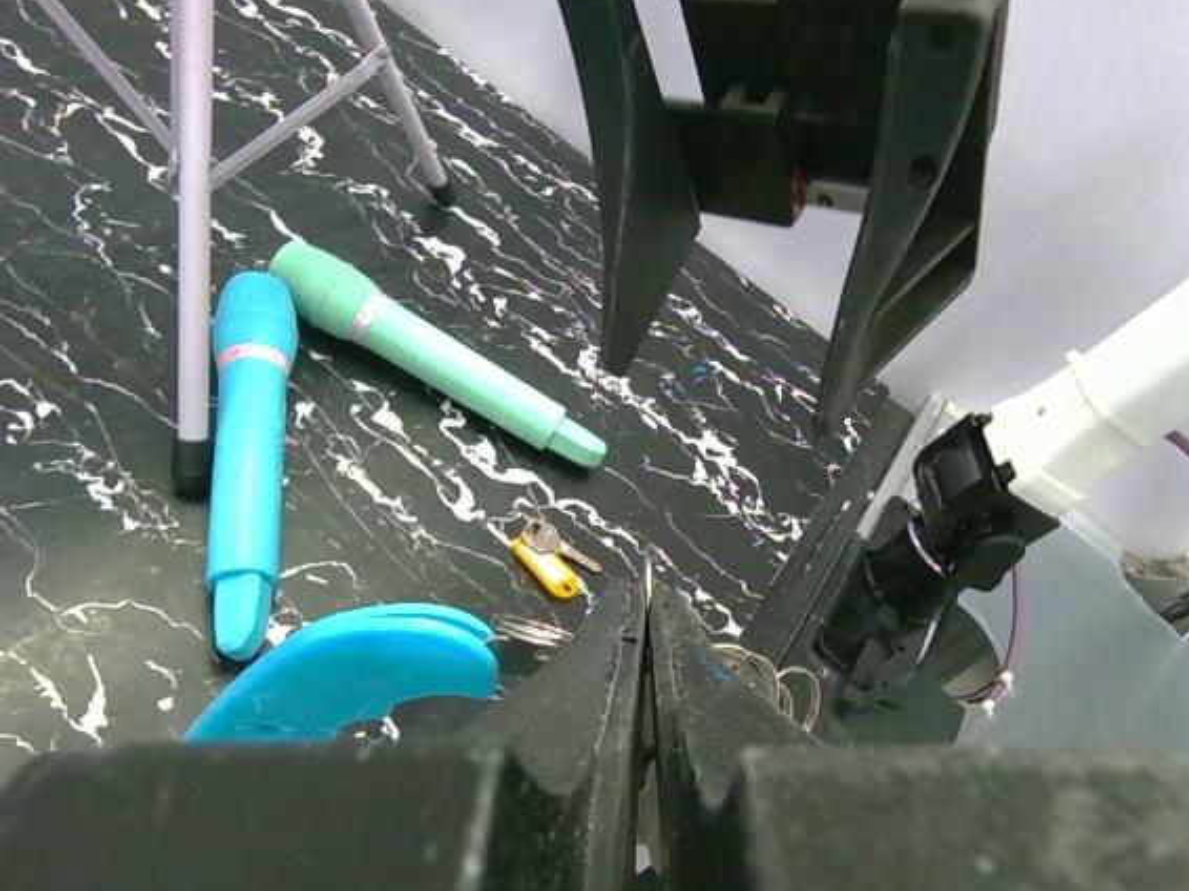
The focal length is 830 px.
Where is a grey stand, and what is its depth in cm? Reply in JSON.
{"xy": [183, 137], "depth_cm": 37.3}
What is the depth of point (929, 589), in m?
0.563
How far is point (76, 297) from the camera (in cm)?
46.3
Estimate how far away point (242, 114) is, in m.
0.629
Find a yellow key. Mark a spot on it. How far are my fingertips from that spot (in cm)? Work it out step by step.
Where the fingertips would meet: at (646, 603), depth ≈ 14.9 cm
Yellow key: at (549, 568), depth ≈ 48.6 cm
Ahead = object depth - fingertip depth = 48.6 - 14.9 = 33.7 cm
Right of the fingertips ≈ -6.1 cm
Down from the fingertips ≈ 2.0 cm
Distance = sqrt(ahead^2 + right^2 + down^2) = sqrt(33.7^2 + (-6.1)^2 + 2.0^2) = 34.3 cm
